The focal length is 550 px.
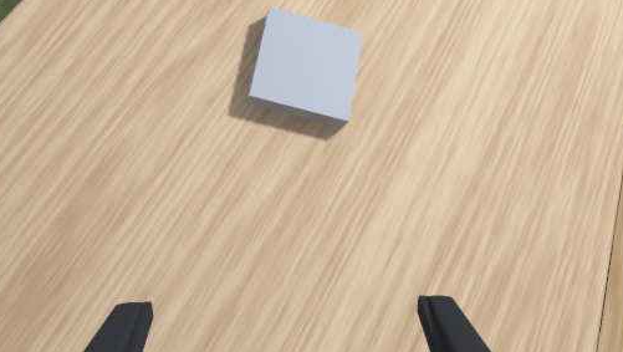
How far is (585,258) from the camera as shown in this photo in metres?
0.272

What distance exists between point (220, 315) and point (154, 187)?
0.191ft

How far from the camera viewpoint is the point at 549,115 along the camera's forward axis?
0.287 meters

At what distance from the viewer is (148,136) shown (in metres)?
0.232

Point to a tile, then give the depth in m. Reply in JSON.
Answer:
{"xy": [306, 67], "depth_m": 0.248}

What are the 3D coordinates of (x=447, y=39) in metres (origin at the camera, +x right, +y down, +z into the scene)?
(0.071, -0.071, 0.282)

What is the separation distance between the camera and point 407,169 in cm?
25.9

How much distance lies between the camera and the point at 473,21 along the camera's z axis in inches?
11.37

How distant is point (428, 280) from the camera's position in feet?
0.817

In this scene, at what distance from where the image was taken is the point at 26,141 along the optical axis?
22.0 cm

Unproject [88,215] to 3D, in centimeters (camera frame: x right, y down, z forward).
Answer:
(-8.8, 1.5, 22.0)

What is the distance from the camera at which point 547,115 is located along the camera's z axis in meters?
0.287
